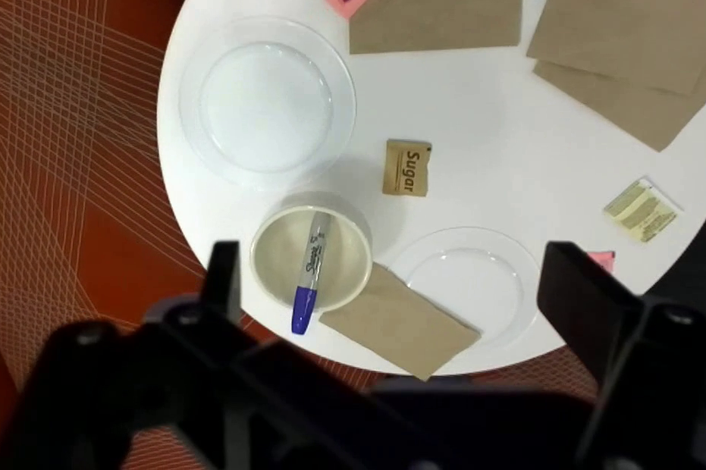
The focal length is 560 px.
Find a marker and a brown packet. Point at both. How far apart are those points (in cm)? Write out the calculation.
Marker: pixel (305, 298), depth ~ 61.4 cm
Brown packet: pixel (409, 154), depth ~ 59.5 cm
Difference across the image ~ 19.3 cm
Depth difference = 61.4 - 59.5 = 1.9 cm
Distance = sqrt(difference across the image**2 + depth difference**2) = sqrt(19.3**2 + 1.9**2) = 19.4 cm
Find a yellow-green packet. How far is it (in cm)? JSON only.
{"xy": [641, 211], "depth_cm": 61.1}
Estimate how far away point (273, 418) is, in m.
0.085
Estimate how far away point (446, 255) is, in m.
0.643
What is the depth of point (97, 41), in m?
0.830
